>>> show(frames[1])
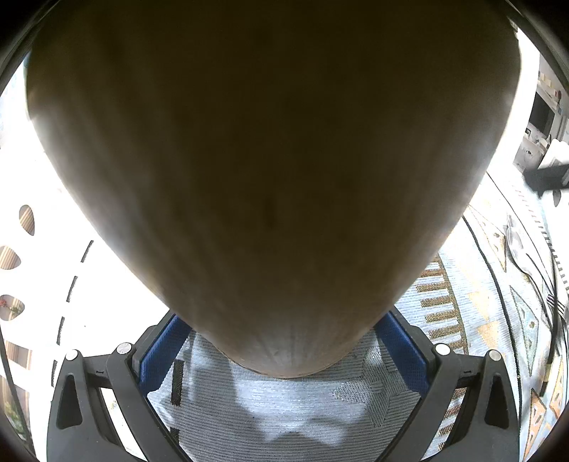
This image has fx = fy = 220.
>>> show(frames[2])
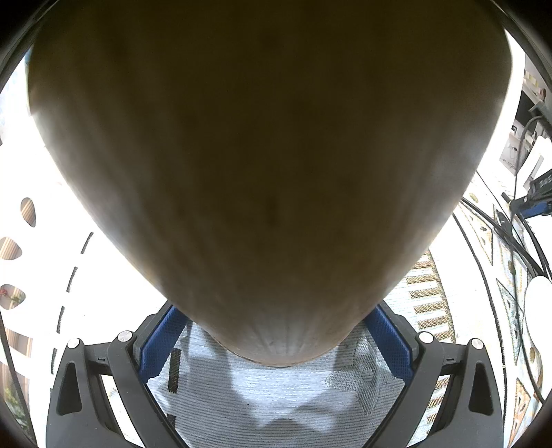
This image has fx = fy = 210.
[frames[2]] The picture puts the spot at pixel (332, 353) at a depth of 9.4 cm.
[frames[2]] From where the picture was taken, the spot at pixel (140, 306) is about 11.2 cm away.
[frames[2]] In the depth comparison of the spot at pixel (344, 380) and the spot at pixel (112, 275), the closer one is the spot at pixel (344, 380).
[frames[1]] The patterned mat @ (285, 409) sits 8.3 cm from the camera.
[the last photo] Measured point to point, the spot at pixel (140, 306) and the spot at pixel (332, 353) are 11.8 cm apart.
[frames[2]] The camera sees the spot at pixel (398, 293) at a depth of 11.0 cm.
